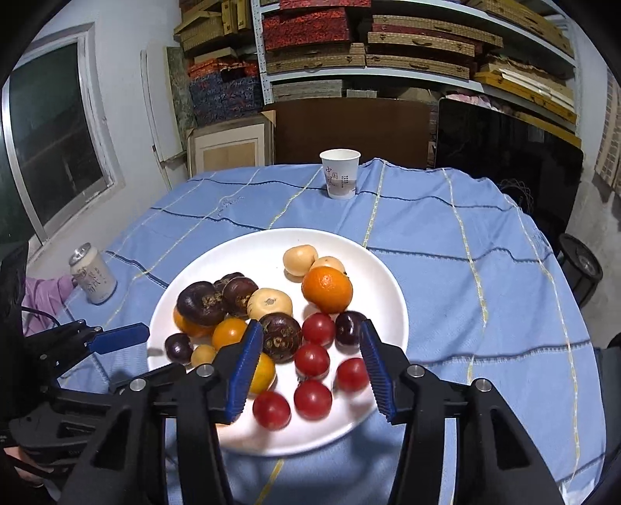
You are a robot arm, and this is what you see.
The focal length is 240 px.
- Work out which of the red tomatoes at (x=311, y=359) and the plate at (x=241, y=256) is closer to the camera.
- Between the red tomatoes at (x=311, y=359) and the plate at (x=241, y=256), the lens is nearest to the red tomatoes.
- Work out which of the surface at (x=503, y=331) and the surface at (x=444, y=121) is closer to the camera.
- Between the surface at (x=503, y=331) and the surface at (x=444, y=121), the lens is nearest to the surface at (x=503, y=331).
- Work out which of the surface at (x=312, y=437) and the surface at (x=280, y=363) is closer to the camera.
- Between the surface at (x=312, y=437) and the surface at (x=280, y=363), the lens is nearest to the surface at (x=312, y=437).
- Work out which of the surface at (x=490, y=157) and the surface at (x=467, y=314) is closer to the camera.
- Between the surface at (x=490, y=157) and the surface at (x=467, y=314), the lens is nearest to the surface at (x=467, y=314).
